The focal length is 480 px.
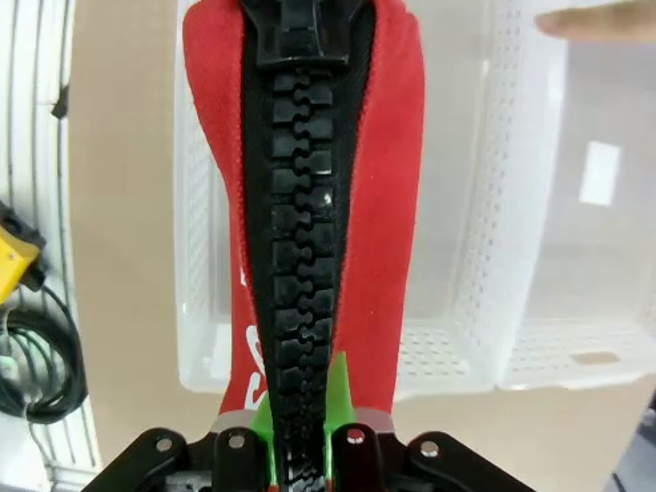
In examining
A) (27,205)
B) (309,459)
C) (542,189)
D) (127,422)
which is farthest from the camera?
(27,205)

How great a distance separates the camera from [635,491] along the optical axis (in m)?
1.73

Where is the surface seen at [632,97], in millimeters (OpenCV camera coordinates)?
(255, -123, 333)

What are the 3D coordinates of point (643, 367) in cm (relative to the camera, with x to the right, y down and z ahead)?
(26.9, 10.2, 33.9)

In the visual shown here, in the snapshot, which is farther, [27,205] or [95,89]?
[27,205]

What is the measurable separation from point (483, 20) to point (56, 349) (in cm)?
52.2

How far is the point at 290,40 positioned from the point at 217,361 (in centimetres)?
25.8

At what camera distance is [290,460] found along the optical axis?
112 mm

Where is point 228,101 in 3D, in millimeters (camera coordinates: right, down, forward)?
(-21, -31, 99)

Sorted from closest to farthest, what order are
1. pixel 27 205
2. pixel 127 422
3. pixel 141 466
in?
pixel 141 466 < pixel 127 422 < pixel 27 205

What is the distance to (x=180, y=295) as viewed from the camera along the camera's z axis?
263mm

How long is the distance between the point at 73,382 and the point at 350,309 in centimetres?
46.5

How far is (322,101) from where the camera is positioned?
0.09 meters

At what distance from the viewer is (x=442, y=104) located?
320mm

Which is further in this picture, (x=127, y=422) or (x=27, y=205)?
(x=27, y=205)

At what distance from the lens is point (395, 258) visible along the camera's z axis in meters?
0.15

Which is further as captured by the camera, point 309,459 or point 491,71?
point 491,71

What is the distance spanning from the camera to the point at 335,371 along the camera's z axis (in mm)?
128

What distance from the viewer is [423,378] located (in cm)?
31.4

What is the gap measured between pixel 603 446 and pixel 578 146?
0.36 meters

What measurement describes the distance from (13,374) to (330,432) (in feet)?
1.76

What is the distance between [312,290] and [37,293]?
0.48 meters

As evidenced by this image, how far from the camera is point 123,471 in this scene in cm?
8.9
